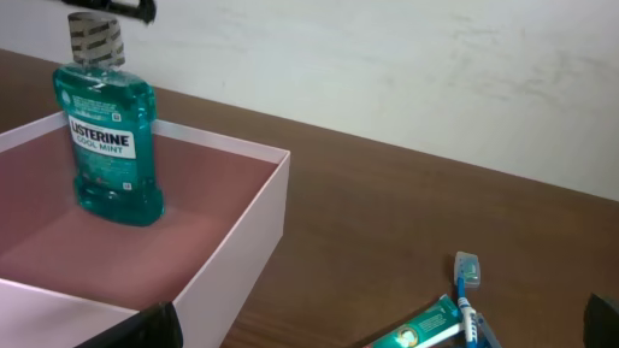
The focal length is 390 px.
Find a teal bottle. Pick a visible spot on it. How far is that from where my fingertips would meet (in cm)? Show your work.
Where the fingertips would meet: at (366, 323), depth: about 9.5 cm
Teal bottle: at (104, 96), depth: about 29.2 cm
Forward = object depth - fingertip depth = 29.2 - 9.5 = 19.7 cm
Right of the fingertips: about -19.8 cm
Down from the fingertips: about -9.7 cm
Total distance = sqrt(forward^2 + right^2 + down^2) = sqrt(19.7^2 + (-19.8)^2 + (-9.7)^2) = 29.6 cm
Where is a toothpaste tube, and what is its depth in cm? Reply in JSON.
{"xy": [436, 324], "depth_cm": 30.8}
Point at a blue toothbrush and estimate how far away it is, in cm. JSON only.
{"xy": [465, 264], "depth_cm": 37.8}
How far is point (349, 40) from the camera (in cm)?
57.7
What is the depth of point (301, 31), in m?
0.583
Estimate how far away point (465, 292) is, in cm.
36.8
